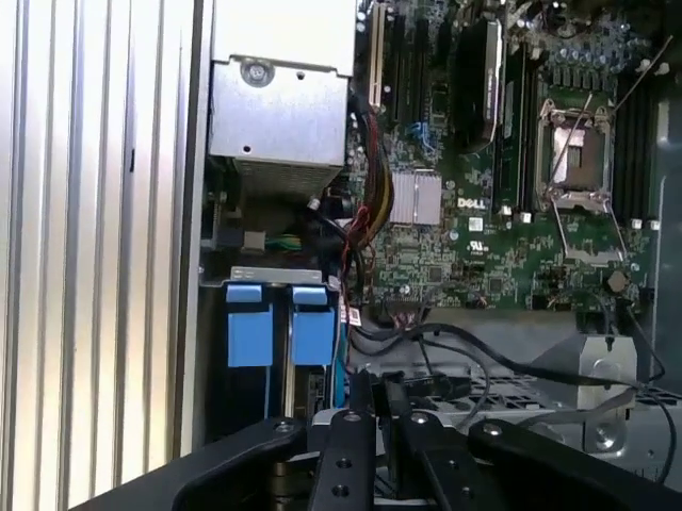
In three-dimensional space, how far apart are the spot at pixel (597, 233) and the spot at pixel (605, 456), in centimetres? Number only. 19.6
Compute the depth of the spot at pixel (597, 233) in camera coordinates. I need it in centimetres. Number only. 39.4
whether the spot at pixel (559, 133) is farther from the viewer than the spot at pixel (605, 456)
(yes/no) Yes.
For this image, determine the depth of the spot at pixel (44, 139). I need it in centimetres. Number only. 32.1
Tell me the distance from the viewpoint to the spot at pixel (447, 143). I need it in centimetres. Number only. 36.2
